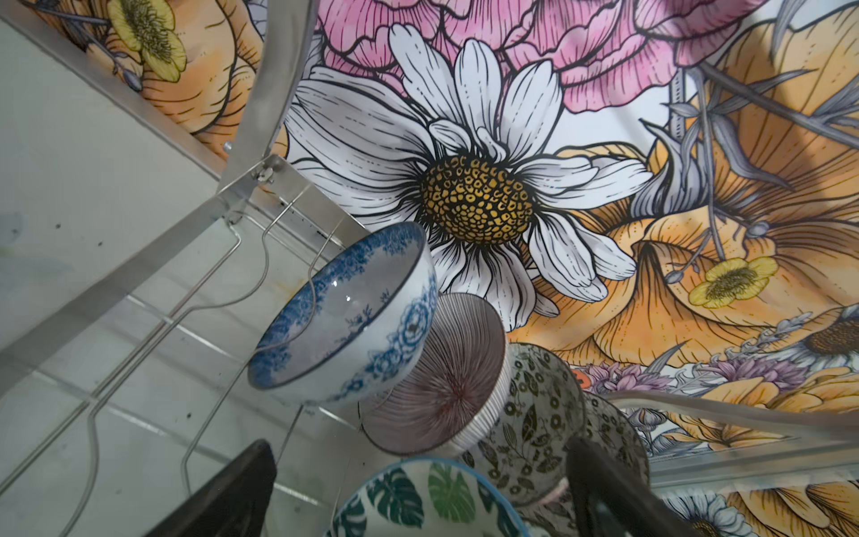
Is the blue floral bowl at (356,349) sitting left or right of the fingertips? Tell me briefly.
Answer:
Confirmed: left.
After a 0.9 inches push forward along its pointing axis, is the end effector still shy of the blue floral bowl at (356,349)? (Y/N)
Answer:
Y.
To grab the dish rack at (126,388), do I steer left or right? Tell me briefly.
Answer:
Left!
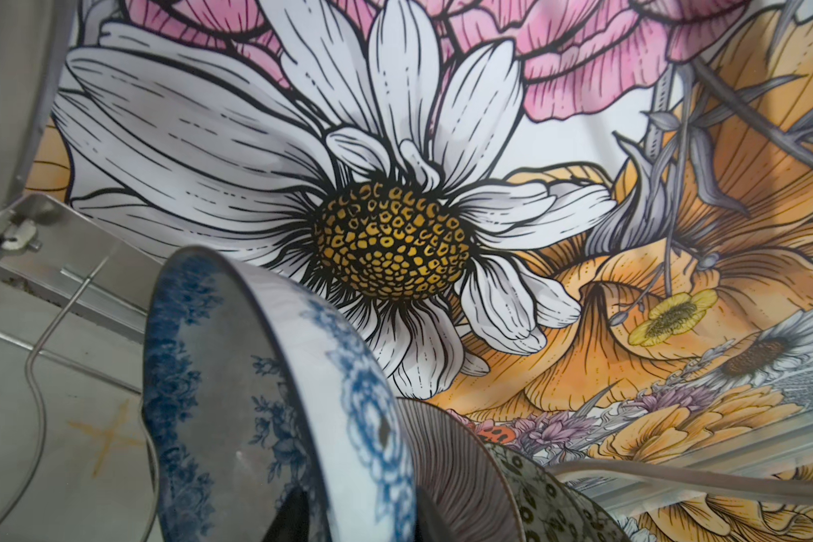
Is the dish rack at (36,249) sitting left or right of the fingertips? Tell me briefly.
Answer:
Confirmed: left.
After a 4.8 inches push forward along its pointing axis, is the end effector still shy of the dish rack at (36,249)? (Y/N)
Answer:
N.
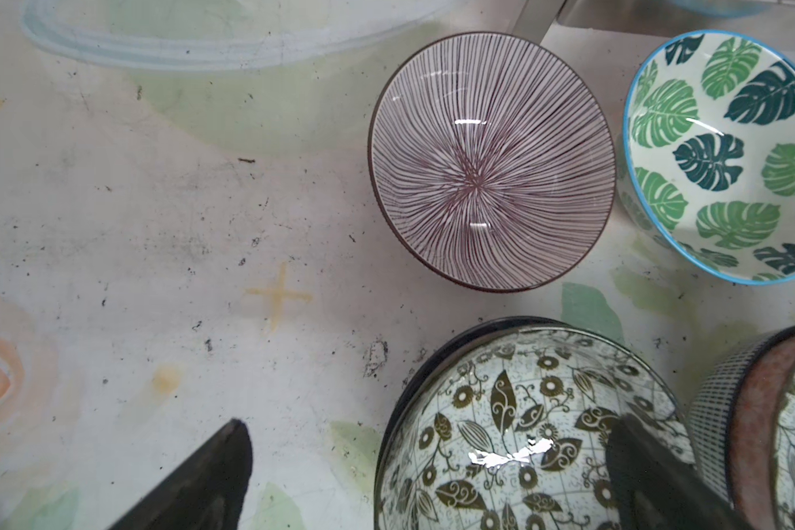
Is the leaf bowl at (736,174) sitting left or right of the fingertips? Tell me briefly.
Answer:
Confirmed: right.
After a 3 inches push forward along its pointing axis, is the end effector still shy of the leaf bowl at (736,174)? (Y/N)
Answer:
Y.
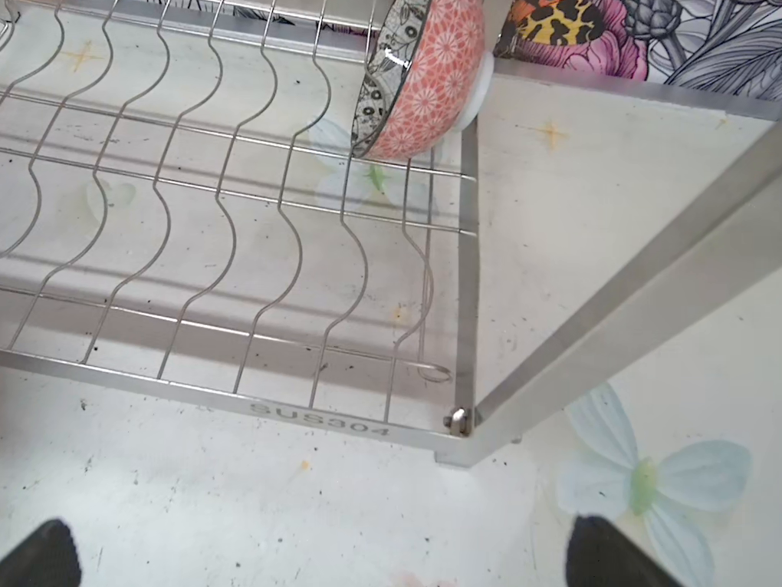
Is the dish rack at (125,221) sitting left or right of the fingertips? Tell me briefly.
Answer:
Confirmed: left.
After a 6 inches push forward along its pointing axis, is the end effector still shy of the dish rack at (125,221)? (Y/N)
Answer:
Y.
